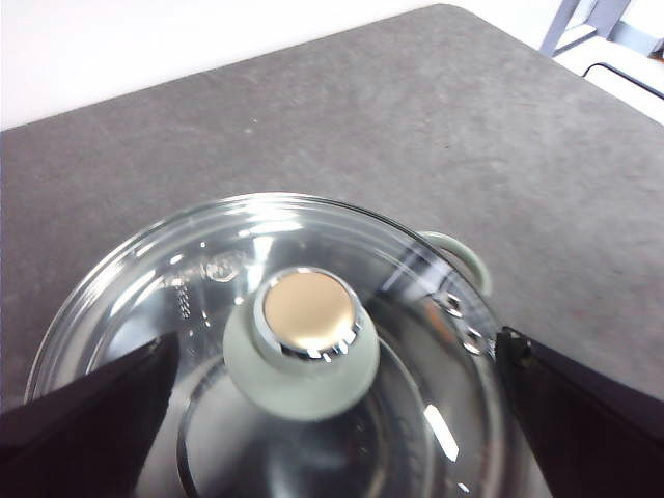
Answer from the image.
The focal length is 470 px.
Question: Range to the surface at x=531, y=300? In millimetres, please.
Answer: 480 mm

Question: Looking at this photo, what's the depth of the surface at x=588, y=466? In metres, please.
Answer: 0.094 m

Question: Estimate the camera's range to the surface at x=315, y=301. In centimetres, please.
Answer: 20.8 cm

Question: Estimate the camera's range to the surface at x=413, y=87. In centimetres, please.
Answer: 71.3 cm

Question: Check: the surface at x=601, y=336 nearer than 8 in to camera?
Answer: no

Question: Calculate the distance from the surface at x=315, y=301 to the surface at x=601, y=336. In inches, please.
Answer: 14.7 in

